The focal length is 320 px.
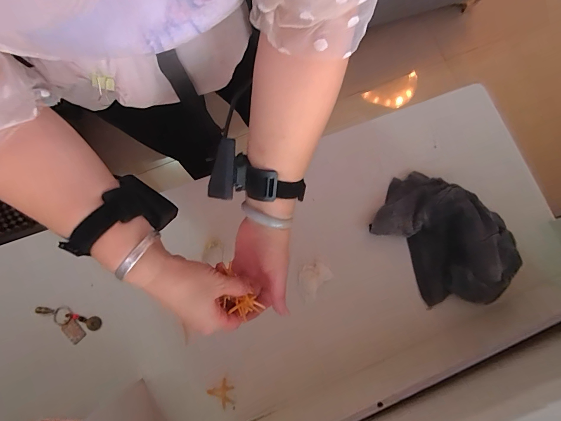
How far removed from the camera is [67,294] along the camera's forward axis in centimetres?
52.9

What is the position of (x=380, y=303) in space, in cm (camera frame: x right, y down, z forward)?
(18.1, 16.7, 57.4)

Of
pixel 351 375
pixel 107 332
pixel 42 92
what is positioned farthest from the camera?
pixel 351 375

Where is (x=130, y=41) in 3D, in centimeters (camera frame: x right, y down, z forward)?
(-11.5, -13.0, 24.4)

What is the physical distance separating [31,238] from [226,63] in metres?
0.440

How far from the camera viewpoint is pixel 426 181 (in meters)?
0.542

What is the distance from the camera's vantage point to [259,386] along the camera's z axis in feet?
1.911

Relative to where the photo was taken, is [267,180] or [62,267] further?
[62,267]

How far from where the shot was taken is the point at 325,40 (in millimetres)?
262

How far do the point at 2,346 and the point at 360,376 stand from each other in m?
0.599

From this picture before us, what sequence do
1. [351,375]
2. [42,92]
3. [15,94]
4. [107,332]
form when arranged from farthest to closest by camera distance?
1. [351,375]
2. [107,332]
3. [42,92]
4. [15,94]

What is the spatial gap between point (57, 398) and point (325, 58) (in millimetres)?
607

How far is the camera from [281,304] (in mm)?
377

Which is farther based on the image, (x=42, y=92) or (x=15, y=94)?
(x=42, y=92)

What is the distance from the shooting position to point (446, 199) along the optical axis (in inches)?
19.84

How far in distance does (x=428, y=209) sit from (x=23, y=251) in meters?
0.675

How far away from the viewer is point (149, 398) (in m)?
0.501

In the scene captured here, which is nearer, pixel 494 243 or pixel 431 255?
pixel 494 243

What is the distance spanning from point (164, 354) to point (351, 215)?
408 mm

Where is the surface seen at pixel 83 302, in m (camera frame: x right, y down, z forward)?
(-0.324, 0.152, 0.524)

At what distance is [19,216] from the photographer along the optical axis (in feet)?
2.554

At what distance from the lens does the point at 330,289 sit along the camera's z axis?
61.9cm

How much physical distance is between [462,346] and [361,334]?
16.4 cm
